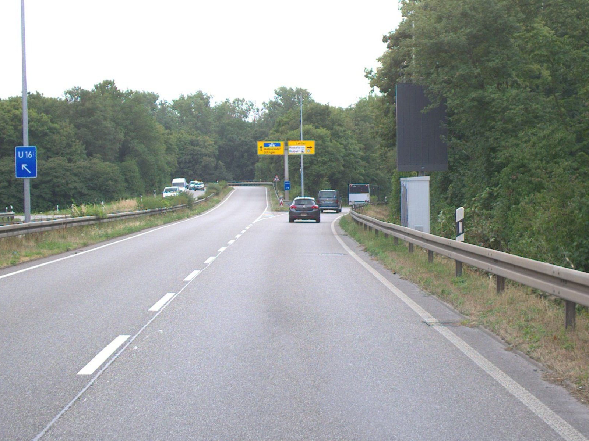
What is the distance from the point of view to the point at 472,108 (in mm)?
41025

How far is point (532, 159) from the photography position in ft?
107

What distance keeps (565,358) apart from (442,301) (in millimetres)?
6960

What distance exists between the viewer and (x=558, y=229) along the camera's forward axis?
87.1 feet

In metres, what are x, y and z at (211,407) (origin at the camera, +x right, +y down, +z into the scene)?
(-0.58, 1.31, 8.91)

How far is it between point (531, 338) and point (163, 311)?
5.58 meters

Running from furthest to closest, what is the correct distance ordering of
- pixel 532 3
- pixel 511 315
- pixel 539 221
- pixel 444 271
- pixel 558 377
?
pixel 532 3 → pixel 539 221 → pixel 444 271 → pixel 511 315 → pixel 558 377

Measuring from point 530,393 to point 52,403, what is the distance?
11.8 ft

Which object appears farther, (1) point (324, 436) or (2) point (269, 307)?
(2) point (269, 307)

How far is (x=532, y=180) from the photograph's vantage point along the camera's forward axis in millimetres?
32475

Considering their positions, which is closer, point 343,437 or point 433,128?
point 343,437

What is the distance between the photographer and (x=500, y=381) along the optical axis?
10371mm

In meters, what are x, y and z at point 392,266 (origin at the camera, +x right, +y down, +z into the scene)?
(2.05, 0.95, 26.36)

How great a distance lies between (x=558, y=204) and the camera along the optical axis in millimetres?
26854

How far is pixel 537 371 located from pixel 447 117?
3191 centimetres

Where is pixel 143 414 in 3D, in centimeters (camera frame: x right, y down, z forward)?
(-104, 132, 864)

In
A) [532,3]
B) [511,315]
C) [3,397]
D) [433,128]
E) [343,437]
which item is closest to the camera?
[343,437]

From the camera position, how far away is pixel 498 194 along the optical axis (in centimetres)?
3789

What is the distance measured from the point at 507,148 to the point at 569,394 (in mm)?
29077

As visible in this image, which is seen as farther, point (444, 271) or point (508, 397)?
point (444, 271)

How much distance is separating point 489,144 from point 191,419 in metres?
31.6

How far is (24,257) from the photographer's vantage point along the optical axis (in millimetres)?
27765

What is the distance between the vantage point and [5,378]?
10239 mm
